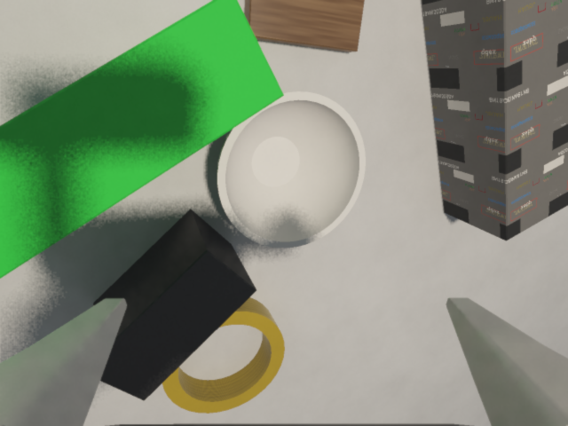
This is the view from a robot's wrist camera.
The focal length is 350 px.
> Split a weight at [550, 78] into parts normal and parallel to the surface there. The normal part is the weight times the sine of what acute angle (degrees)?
90 deg
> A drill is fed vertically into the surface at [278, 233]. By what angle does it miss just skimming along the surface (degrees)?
19 deg
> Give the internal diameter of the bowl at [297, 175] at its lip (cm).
9.3 cm
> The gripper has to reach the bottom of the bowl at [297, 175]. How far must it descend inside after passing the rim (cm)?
3.9 cm
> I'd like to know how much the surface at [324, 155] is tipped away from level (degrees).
47 deg
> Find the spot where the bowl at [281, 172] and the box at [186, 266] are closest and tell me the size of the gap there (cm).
1.7 cm
